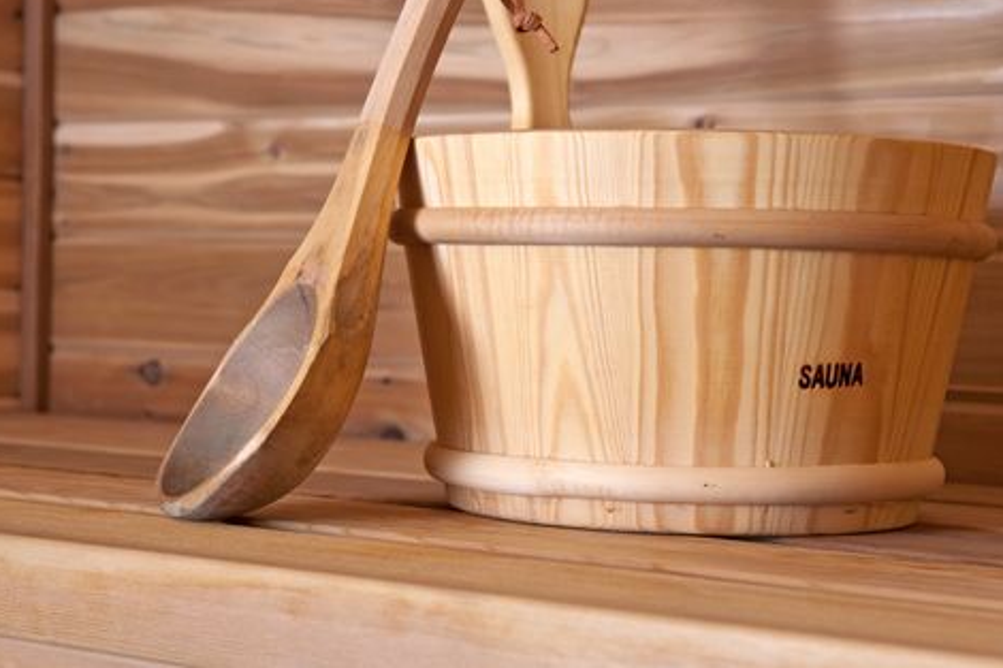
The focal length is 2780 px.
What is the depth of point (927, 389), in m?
1.250
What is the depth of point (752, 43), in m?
1.554
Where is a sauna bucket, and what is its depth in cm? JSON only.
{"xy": [692, 323], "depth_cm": 119.3}
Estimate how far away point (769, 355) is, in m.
1.195
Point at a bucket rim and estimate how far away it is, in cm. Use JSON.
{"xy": [715, 133], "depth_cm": 117.8}
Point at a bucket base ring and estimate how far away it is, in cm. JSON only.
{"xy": [686, 479], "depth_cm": 120.2}
